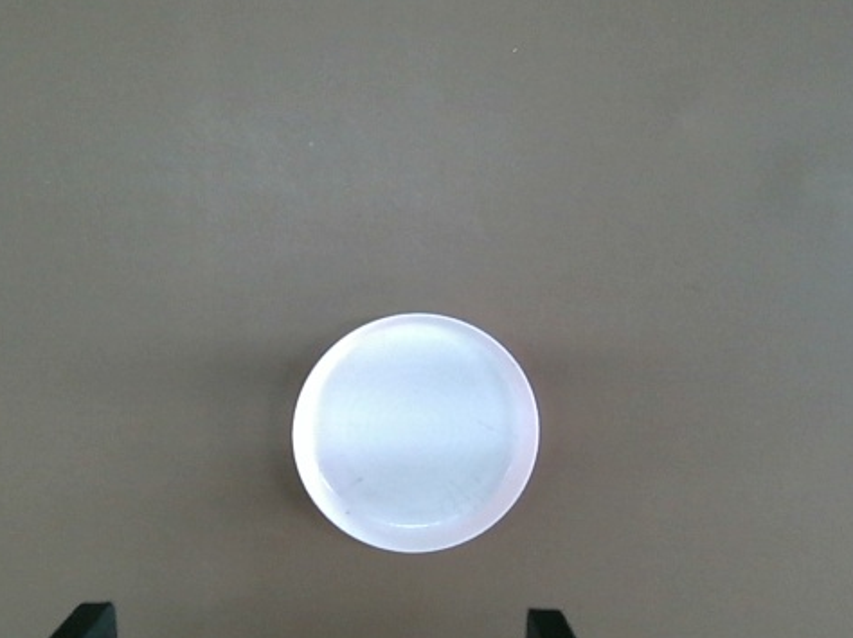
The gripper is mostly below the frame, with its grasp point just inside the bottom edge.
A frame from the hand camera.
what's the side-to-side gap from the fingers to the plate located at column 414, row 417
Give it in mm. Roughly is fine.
right: 46
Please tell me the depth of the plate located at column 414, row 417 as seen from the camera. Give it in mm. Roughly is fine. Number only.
532
